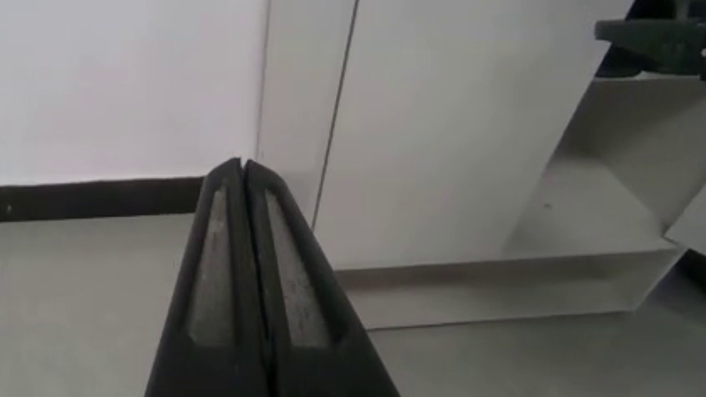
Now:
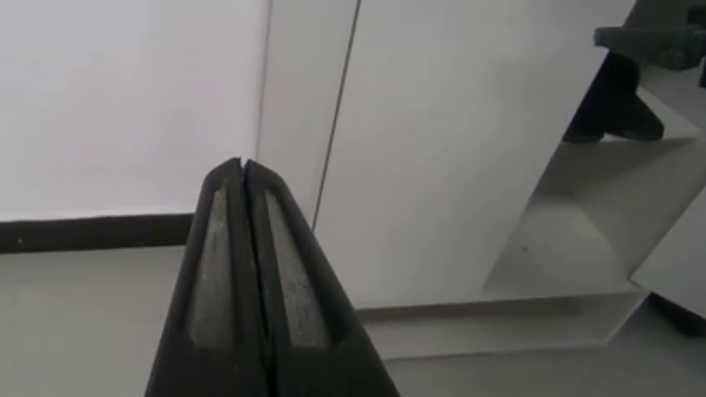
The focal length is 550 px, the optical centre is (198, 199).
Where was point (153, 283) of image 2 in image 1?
[152, 251]
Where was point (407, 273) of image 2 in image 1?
[426, 226]
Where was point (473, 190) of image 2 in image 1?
[500, 128]
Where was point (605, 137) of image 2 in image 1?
[641, 74]
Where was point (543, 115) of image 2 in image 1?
[580, 37]
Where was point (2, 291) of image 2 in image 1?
out of view
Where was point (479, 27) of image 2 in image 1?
out of view
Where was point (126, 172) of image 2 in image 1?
[122, 131]
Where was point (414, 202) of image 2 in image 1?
[436, 141]
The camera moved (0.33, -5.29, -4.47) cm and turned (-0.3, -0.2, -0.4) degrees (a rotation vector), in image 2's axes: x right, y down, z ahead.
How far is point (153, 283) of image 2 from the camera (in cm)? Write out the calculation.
Same point in image 1: (152, 251)
Lens distortion: small
Without the rotation = (152, 251) rotated by (0.3, 0.2, 0.4) degrees = (154, 248)
Shift in y = 248 - 283 = -35 px
Pixels from centre = 248 - 199 = 49 px
Depth = (focal length * move down - pixels from centre * move ahead) / shift = (550 * (-5.29) - 49 * (-4.47)) / (-35) = (-2909.5 - (-219.03)) / (-35) = -2690.47 / (-35) = 76.9 cm
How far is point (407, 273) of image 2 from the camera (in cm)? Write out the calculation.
Same point in image 1: (426, 226)
Lens distortion: small
Without the rotation = (426, 226) rotated by (0.3, 0.2, 0.4) degrees = (428, 225)
Shift in y = 225 - 273 = -48 px
Pixels from centre = 225 - 199 = 26 px
Depth = (focal length * move down - pixels from centre * move ahead) / shift = (550 * (-5.29) - 26 * (-4.47)) / (-48) = (-2909.5 - (-116.22)) / (-48) = -2793.28 / (-48) = 58.2 cm
